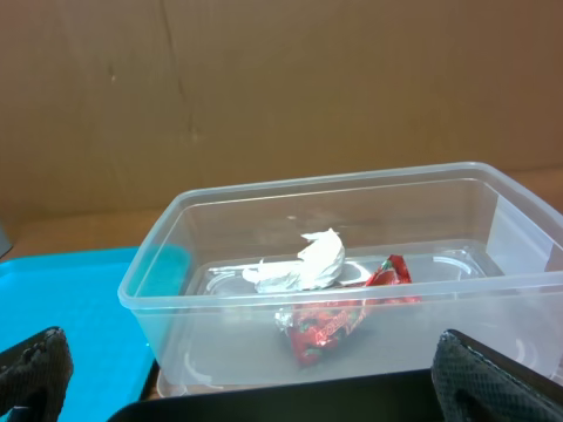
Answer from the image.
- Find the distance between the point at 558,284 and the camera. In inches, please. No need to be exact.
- About 9 inches
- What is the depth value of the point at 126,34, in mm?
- About 524 millimeters
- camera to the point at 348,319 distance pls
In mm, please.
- About 253 millimeters
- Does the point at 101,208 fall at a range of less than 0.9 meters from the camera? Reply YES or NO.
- YES
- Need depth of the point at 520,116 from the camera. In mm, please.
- About 578 millimeters
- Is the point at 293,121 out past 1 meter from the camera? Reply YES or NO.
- NO
